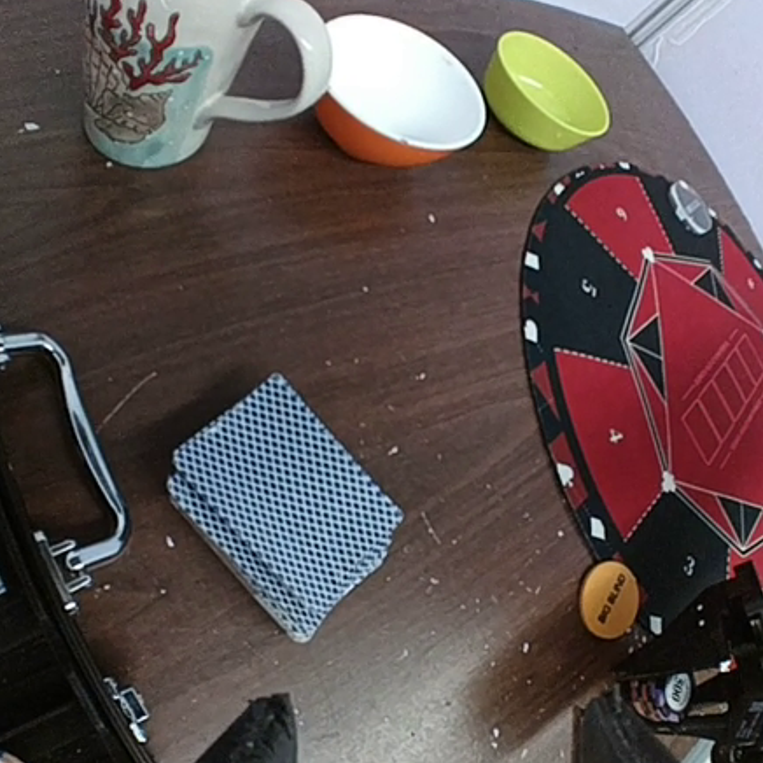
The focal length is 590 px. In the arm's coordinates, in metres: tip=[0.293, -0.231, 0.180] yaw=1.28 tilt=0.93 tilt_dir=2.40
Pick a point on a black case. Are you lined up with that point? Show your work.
Black case: pixel (2, 678)
Spot straight below the gripper: (244, 669)
Offset right in the image ~ -0.103 m
Offset up in the image ~ -0.014 m
Image right, in the arm's axes = (cos(yaw), sin(yaw)) = (cos(1.28), sin(1.28)) = (0.287, 0.958)
Image up, in the arm's axes = (-sin(yaw), cos(yaw)) = (-0.958, 0.287)
Move = offset right * image right + offset up * image up = -0.103 * (0.287, 0.958) + (-0.014) * (-0.958, 0.287) = (-0.016, -0.103) m
New position = tip + move = (0.293, -0.231) + (-0.016, -0.103) = (0.277, -0.334) m
Distance to move = sqrt((-0.016)**2 + (-0.103)**2) = 0.104 m
Lined up (within 0.02 m)? 0.104 >= 0.02, so no
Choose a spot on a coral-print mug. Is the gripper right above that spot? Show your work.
Coral-print mug: pixel (165, 48)
Spot straight below the gripper: (244, 669)
Offset right in the image ~ -0.092 m
Offset up in the image ~ 0.230 m
Image right, in the arm's axes = (cos(yaw), sin(yaw)) = (cos(1.28), sin(1.28)) = (0.287, 0.958)
Image up, in the arm's axes = (-sin(yaw), cos(yaw)) = (-0.958, 0.287)
Move = offset right * image right + offset up * image up = -0.092 * (0.287, 0.958) + 0.230 * (-0.958, 0.287) = (-0.247, -0.022) m
New position = tip + move = (0.293, -0.231) + (-0.247, -0.022) = (0.046, -0.253) m
Distance to move = sqrt((-0.247)**2 + (-0.022)**2) = 0.248 m
Lined up (within 0.02 m)? 0.248 >= 0.02, so no
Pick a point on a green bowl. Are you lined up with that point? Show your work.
Green bowl: pixel (553, 119)
Spot straight below the gripper: (244, 669)
Offset right in the image ~ 0.157 m
Offset up in the image ~ 0.363 m
Image right, in the arm's axes = (cos(yaw), sin(yaw)) = (cos(1.28), sin(1.28)) = (0.287, 0.958)
Image up, in the arm's axes = (-sin(yaw), cos(yaw)) = (-0.958, 0.287)
Move = offset right * image right + offset up * image up = 0.157 * (0.287, 0.958) + 0.363 * (-0.958, 0.287) = (-0.303, 0.255) m
New position = tip + move = (0.293, -0.231) + (-0.303, 0.255) = (-0.010, 0.024) m
Distance to move = sqrt((-0.303)**2 + 0.255**2) = 0.396 m
Lined up (within 0.02 m)? 0.396 >= 0.02, so no
